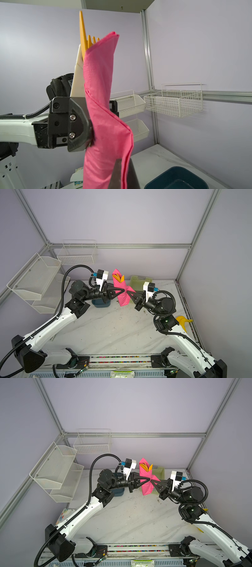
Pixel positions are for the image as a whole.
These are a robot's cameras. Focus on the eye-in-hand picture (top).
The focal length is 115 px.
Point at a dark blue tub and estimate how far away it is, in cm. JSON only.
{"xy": [175, 185], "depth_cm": 54.4}
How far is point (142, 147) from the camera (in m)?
0.902
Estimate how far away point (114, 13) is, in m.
0.752
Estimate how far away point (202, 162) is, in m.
0.618
